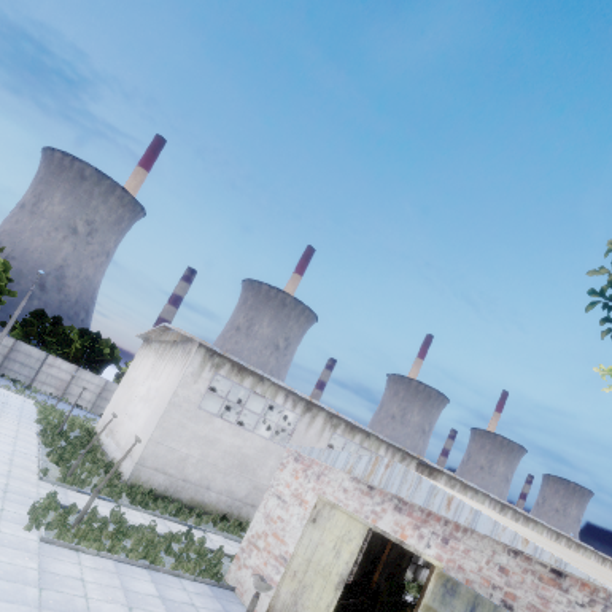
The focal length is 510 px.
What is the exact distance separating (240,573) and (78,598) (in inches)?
243

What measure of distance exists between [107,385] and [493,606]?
5363 cm

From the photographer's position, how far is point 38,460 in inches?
920

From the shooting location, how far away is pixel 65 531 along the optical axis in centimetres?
1503

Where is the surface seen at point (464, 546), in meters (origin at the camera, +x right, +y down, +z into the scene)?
(3.31, 5.03, 9.64)

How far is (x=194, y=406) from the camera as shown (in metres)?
26.7

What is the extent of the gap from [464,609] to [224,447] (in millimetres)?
20130

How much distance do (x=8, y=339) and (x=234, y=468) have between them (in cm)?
3523

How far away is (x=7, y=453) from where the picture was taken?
22360 millimetres

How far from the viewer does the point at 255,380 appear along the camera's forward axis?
28172mm

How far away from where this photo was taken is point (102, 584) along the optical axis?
12.7 meters

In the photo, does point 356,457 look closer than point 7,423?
Yes

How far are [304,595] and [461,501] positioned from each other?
5.84m

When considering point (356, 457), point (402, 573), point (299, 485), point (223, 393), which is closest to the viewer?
point (356, 457)

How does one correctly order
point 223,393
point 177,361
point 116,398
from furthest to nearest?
point 223,393, point 116,398, point 177,361

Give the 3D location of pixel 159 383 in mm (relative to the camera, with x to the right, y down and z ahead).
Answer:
(-8077, 4696, 29791)

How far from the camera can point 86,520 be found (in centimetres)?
1674

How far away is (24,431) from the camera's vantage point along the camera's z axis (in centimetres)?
2907

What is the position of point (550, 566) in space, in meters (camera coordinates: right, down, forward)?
(4.32, 4.62, 7.92)

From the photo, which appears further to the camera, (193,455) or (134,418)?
(134,418)

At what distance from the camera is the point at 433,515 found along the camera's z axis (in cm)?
1080

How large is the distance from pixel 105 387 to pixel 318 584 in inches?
1887

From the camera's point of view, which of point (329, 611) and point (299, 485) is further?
point (299, 485)
